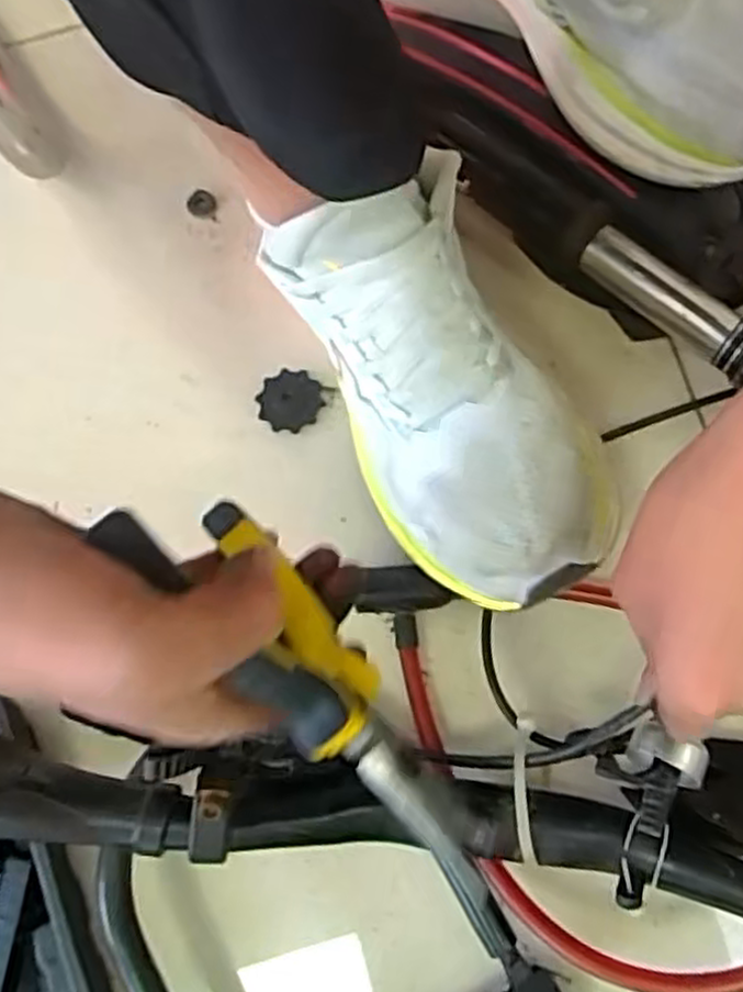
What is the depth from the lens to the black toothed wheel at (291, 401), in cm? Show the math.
Opposite edges: (255, 399), (327, 399)
Actual size parallel to the image plane ≈ 3.9 cm
Apparent size = 327 - 255 = 72 px
Focal length ≈ 830 px
Distance from the camera = focal length * actual size / apparent size = 830 * 3.9 / 72 = 45.0 cm
